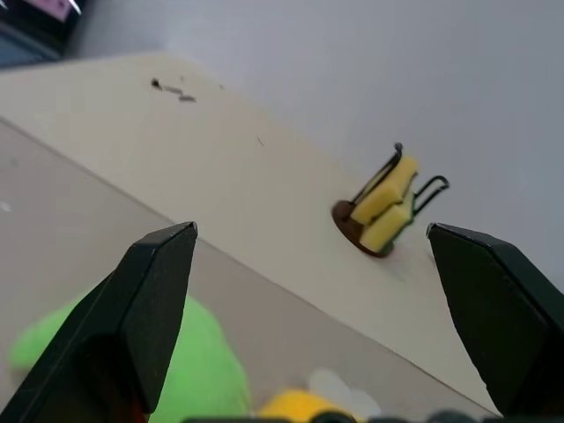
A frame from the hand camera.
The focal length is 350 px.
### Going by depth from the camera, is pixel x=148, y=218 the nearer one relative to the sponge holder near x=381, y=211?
Yes.

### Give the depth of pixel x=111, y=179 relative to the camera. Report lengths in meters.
0.293 m.

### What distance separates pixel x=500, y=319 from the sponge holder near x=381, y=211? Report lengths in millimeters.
I get 375 mm.

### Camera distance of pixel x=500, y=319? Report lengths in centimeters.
The camera is 7.2 cm from pixel x=500, y=319.

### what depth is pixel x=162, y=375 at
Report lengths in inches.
Close to 3.0 in.

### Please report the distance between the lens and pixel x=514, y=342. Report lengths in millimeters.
68 mm or so.

